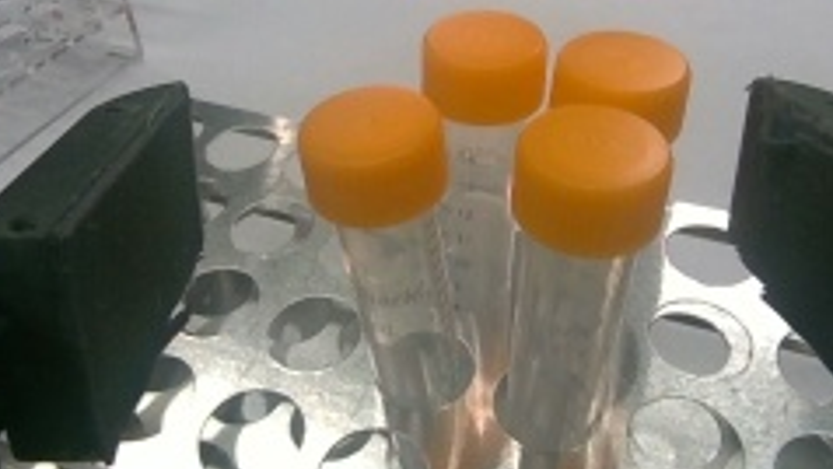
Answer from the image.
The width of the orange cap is 2.0 cm.
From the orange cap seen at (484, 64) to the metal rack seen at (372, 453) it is 6.9 cm.
